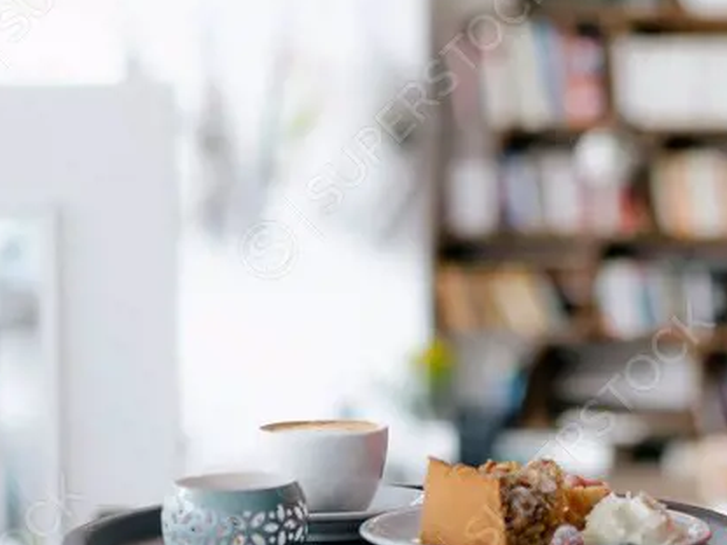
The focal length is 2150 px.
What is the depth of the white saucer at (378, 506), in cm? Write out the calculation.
Endpoints: (307, 537), (421, 490)
Physical size ≈ 9.6 cm
Size in the image = sqrt((421 - 307)^2 + (537 - 490)^2) = 123 px
Depth = focal length * physical size / size in the image = 2150 * 9.6 / 123 = 167.8 cm
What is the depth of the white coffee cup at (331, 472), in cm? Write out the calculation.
Endpoints: (261, 445), (388, 445)
Physical size ≈ 10.0 cm
Size in the image = 388 - 261 = 127 px
Depth = focal length * physical size / size in the image = 2150 * 10.0 / 127 = 169.3 cm
